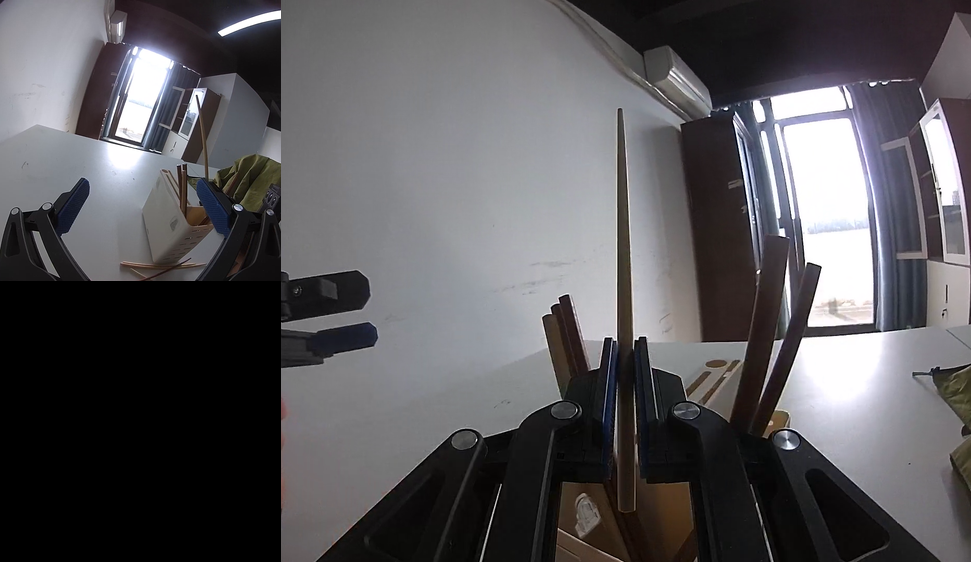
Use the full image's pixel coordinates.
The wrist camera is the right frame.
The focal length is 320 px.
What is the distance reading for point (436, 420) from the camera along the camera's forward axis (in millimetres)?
509

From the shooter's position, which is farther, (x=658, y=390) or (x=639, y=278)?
(x=639, y=278)

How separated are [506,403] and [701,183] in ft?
6.522

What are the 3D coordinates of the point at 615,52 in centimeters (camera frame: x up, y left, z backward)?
(129.5, 6.7, -148.9)

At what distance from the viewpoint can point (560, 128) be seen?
1.178 m

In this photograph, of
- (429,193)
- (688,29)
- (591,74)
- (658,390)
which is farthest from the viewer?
(688,29)

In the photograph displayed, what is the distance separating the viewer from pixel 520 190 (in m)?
1.006

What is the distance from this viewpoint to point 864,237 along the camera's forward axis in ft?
7.934

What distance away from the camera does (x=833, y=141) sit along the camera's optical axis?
242.4cm

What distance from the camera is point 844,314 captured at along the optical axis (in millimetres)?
2652

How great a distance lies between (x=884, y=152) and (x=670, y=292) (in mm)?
2375

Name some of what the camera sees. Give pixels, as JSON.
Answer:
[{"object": "pale chopstick", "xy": [623, 246]}]

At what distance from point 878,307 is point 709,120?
2.278 m

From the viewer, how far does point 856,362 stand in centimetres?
49.9

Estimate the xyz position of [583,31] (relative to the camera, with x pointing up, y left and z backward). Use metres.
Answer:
(1.306, 0.230, -1.302)

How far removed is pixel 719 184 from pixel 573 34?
1.361 m

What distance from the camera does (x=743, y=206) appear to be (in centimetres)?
201.6

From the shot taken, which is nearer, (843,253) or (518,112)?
(518,112)
